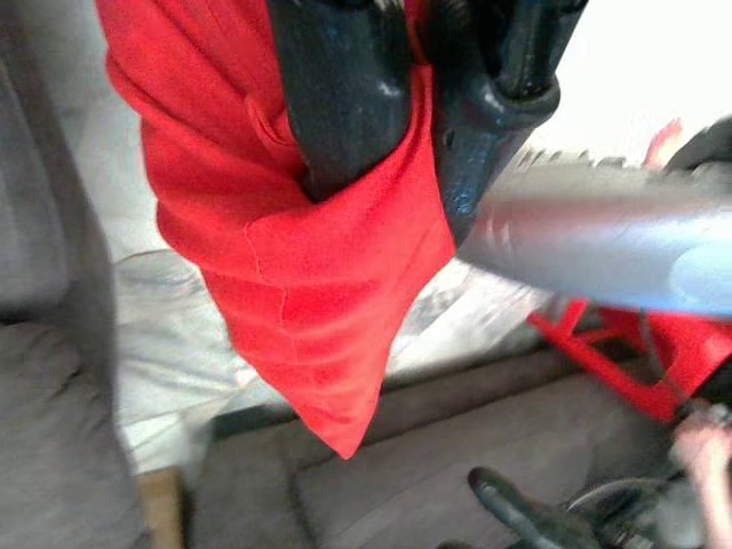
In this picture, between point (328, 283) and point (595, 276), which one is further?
point (595, 276)

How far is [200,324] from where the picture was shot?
92.5cm

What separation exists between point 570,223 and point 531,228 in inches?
0.92

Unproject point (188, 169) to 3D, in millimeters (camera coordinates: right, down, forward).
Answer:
(-38, -22, 94)

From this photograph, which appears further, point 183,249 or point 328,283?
point 183,249

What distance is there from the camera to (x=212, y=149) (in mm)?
88

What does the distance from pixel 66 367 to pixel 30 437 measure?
5.0 cm

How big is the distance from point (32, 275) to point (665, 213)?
17.18 inches

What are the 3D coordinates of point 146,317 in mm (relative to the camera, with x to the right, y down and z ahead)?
(-432, 87, 875)

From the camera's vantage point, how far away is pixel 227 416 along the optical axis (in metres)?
1.083

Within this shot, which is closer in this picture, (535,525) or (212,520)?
(535,525)

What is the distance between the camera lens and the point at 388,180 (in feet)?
0.200

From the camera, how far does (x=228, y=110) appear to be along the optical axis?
86 mm

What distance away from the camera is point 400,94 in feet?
0.181

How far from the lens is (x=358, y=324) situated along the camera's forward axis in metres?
0.084

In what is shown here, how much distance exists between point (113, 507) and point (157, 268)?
0.569 metres

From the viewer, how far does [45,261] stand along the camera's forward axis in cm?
35.3

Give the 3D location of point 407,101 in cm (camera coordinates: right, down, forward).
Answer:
(0.5, -2.2, 5.7)

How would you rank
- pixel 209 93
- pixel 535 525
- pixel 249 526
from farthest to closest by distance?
pixel 249 526 → pixel 535 525 → pixel 209 93

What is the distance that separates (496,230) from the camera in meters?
0.304

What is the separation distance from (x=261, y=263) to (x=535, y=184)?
0.255 metres

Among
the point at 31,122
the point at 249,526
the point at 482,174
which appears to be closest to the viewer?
the point at 482,174

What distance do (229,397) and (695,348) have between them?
101.8 centimetres
